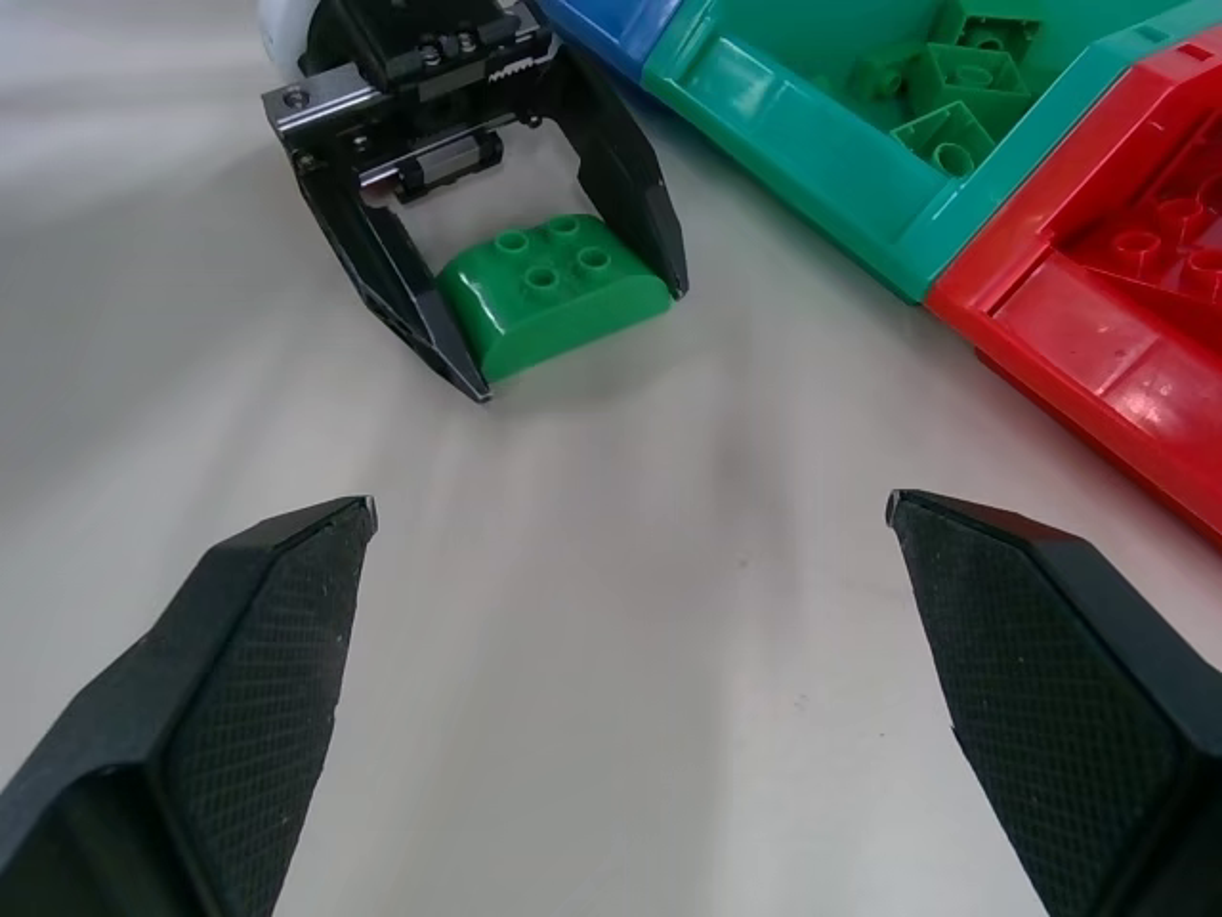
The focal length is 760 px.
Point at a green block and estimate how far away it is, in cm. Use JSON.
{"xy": [541, 291], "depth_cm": 19.4}
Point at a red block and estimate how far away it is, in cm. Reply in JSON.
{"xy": [1083, 295], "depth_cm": 18.3}
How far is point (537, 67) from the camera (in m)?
0.208
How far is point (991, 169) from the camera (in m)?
0.187
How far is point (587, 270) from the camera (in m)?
0.199
